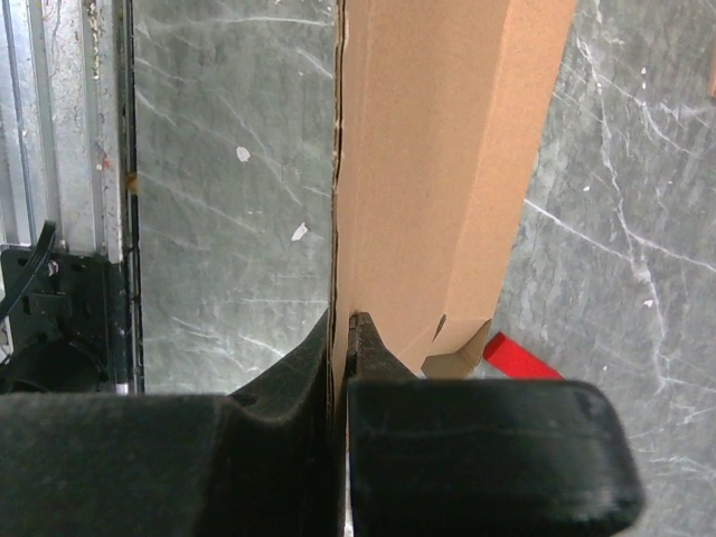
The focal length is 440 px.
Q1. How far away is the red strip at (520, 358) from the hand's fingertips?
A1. approx 29.7 cm

